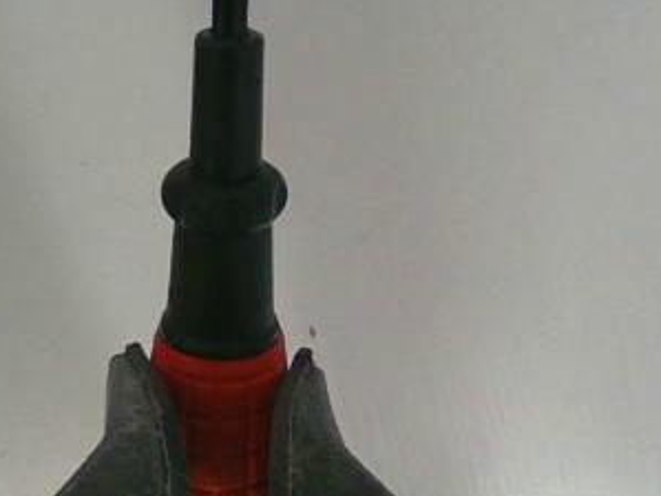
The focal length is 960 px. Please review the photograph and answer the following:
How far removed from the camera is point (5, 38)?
261 millimetres

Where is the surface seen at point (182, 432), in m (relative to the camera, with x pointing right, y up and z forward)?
(-0.017, -0.021, 0.106)

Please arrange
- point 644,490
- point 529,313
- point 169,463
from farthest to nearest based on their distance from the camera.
point 644,490, point 529,313, point 169,463

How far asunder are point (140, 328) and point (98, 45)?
0.09 metres

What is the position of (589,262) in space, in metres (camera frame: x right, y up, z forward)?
(0.076, -0.004, 0.293)

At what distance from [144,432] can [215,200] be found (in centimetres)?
2.8

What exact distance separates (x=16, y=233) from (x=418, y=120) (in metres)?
0.12

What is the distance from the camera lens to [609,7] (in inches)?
10.52

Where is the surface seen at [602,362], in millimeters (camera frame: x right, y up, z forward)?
(84, -36, 304)

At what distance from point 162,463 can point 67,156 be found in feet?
0.63

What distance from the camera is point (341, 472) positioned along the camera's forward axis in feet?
0.32

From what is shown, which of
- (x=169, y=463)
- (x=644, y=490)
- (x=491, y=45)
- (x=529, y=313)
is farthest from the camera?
(x=644, y=490)

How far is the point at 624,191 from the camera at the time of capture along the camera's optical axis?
0.937 feet

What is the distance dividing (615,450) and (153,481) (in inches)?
9.91

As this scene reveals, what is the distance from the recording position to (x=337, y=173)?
0.28 meters

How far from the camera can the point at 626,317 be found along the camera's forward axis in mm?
299

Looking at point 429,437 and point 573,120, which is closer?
point 573,120

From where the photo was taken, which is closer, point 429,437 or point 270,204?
point 270,204

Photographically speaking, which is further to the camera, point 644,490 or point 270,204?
point 644,490

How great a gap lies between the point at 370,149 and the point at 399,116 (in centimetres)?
1.2

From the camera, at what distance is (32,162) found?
0.27 meters

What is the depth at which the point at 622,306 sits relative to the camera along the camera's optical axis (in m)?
0.30

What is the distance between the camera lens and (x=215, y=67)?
108 millimetres
